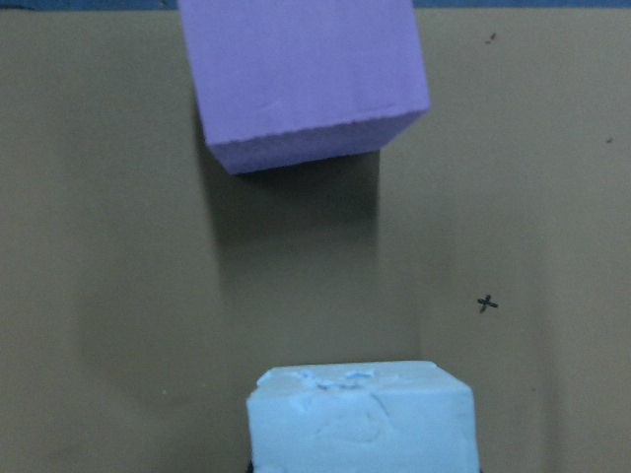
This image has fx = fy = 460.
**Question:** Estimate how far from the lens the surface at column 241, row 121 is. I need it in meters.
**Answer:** Depth: 0.120 meters.

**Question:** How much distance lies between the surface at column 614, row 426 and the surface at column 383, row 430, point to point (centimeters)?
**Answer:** 13.0 centimeters or so.

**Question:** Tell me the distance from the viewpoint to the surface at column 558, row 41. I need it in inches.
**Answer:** It's roughly 7.5 inches from the lens.

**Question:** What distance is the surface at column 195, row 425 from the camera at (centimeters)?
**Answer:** 17.9 centimeters.

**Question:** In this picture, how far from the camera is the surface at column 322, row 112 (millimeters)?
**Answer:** 122 millimeters, roughly.

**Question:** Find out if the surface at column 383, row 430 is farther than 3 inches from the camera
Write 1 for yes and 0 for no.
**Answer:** 1

